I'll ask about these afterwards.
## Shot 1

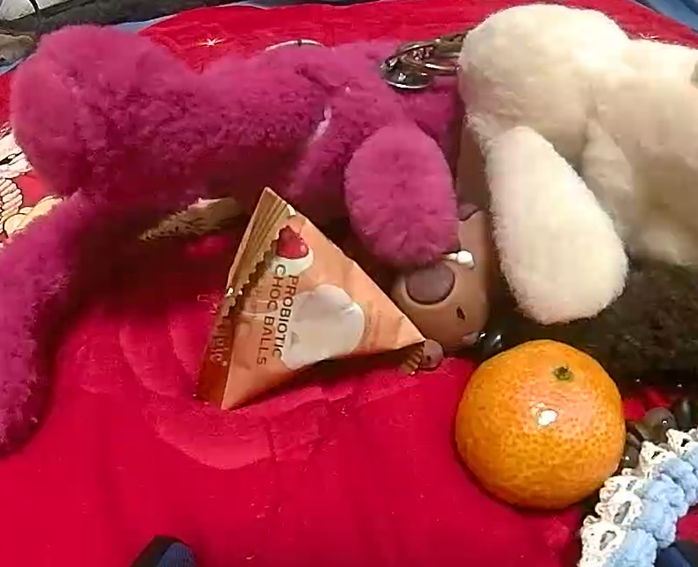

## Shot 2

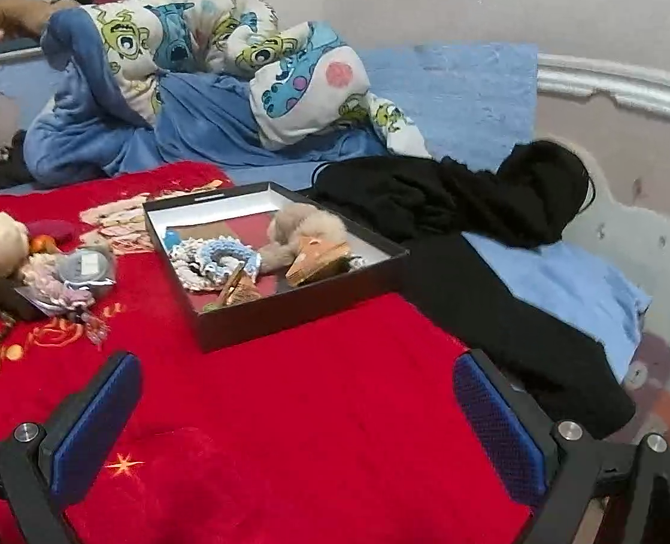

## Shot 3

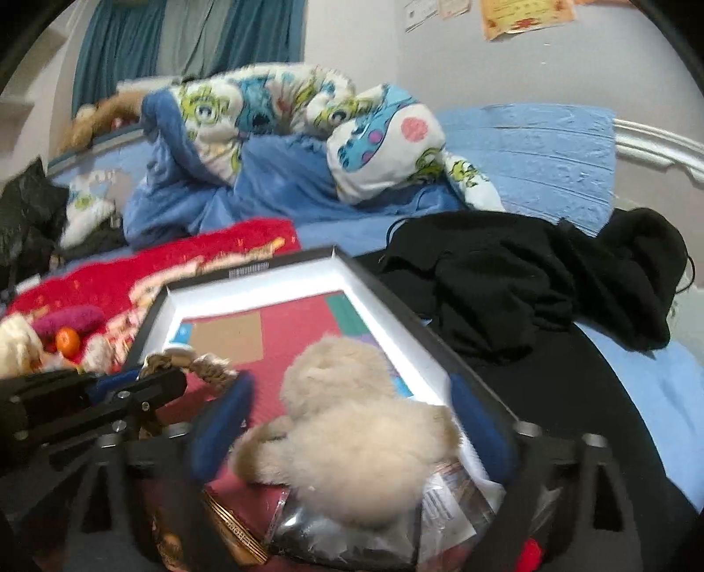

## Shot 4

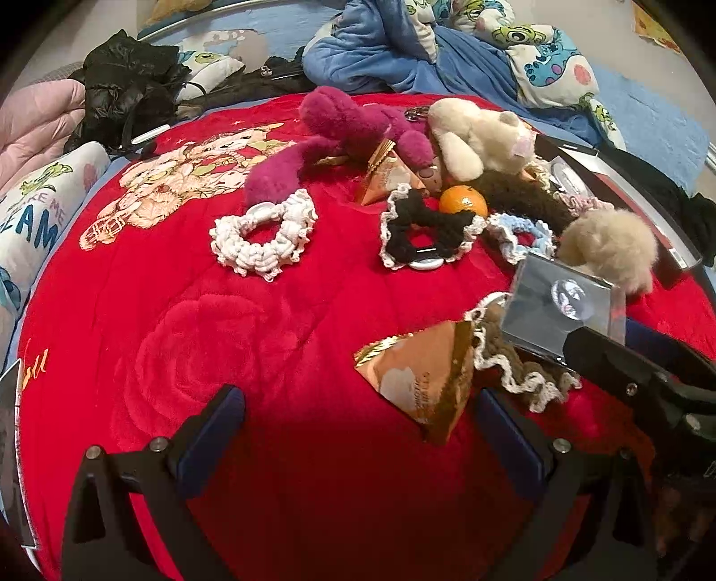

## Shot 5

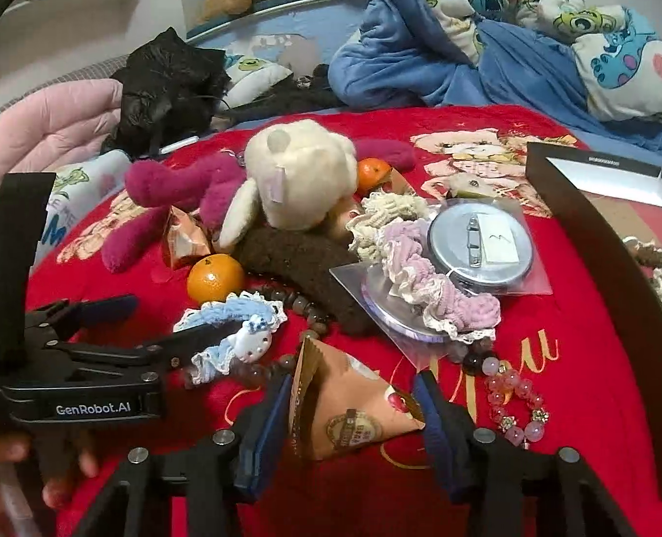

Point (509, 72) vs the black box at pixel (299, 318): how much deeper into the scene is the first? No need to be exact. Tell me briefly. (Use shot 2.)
By about 428 millimeters.
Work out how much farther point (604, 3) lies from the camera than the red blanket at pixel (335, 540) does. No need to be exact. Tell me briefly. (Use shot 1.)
Approximately 468 millimeters.
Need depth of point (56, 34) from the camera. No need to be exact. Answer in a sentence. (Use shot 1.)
The depth is 104 millimeters.
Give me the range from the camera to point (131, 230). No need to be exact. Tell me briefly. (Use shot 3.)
Close to 568 millimeters.
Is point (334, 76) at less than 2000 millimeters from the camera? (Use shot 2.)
yep
